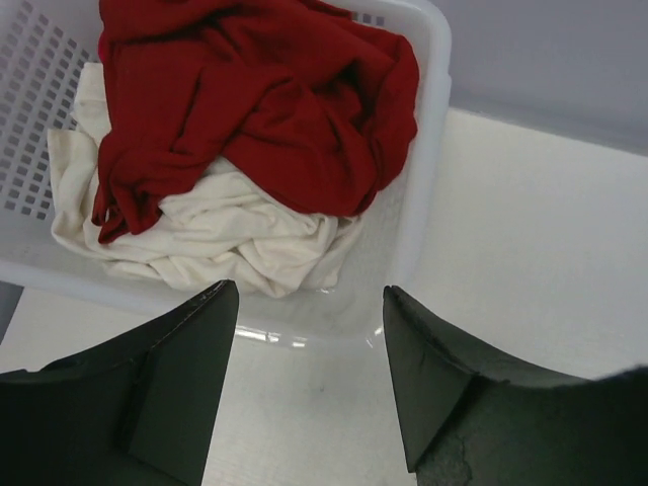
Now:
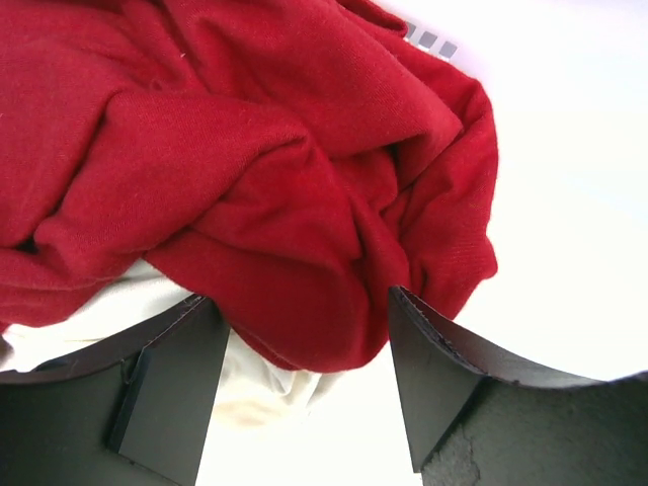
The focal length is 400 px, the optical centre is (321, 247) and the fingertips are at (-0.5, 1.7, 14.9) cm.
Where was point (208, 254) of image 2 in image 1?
[249, 144]
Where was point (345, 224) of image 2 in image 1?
[322, 121]
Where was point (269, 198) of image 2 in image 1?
[276, 110]
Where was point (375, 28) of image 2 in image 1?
[331, 17]
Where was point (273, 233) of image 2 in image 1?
[283, 127]
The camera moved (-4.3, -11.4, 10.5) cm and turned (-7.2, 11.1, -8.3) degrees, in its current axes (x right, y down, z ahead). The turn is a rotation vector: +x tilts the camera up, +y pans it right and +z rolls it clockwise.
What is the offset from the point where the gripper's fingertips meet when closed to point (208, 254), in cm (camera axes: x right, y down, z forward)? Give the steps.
Same point in image 1: (249, 144)
Lens distortion: small
Corrected for the turn = (249, 144) rotated by (7.2, -11.1, 8.3) degrees = (181, 65)
Shift in y = 65 - 254 = -189 px
Pixels from centre = 65 - 247 = -182 px
Depth = (focal length * move down - pixels from centre * move ahead) / shift = (400 * (-11.4) - (-182) * 10.5) / (-189) = (-4560 - (-1911)) / (-189) = -2649 / (-189) = 14.0 cm
Right of the camera = (x - centre x) * depth / focal length = (208 - 321) * 14.0 / 400 = -4.0 cm
Down from the camera = (y - centre y) * depth / focal length = (254 - 247) * 14.0 / 400 = 0.2 cm
From the fingertips = (right, down, depth) - fingertips = (-4.0, 0.2, 14.0) - (-0.5, 1.7, 14.9) = (-3.5, -1.5, -0.9) cm
Between the fingers? maybe
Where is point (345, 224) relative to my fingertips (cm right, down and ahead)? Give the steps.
Same point in image 1: (322, 121)
Lens distortion: small
Corrected for the turn = (322, 121) rotated by (7.2, -11.1, 8.3) degrees = (265, 57)
Shift in y = 57 - 224 = -167 px
Pixels from centre = 57 - 247 = -190 px
Depth = (focal length * move down - pixels from centre * move ahead) / shift = (400 * (-11.4) - (-190) * 10.5) / (-167) = (-4560 - (-1995)) / (-167) = -2565 / (-167) = 15.4 cm
Right of the camera = (x - centre x) * depth / focal length = (345 - 321) * 15.4 / 400 = 0.9 cm
Down from the camera = (y - centre y) * depth / focal length = (224 - 247) * 15.4 / 400 = -0.9 cm
From the fingertips = (right, down, depth) - fingertips = (0.9, -0.9, 15.4) - (-0.5, 1.7, 14.9) = (1.4, -2.6, 0.5) cm
Between the fingers? no
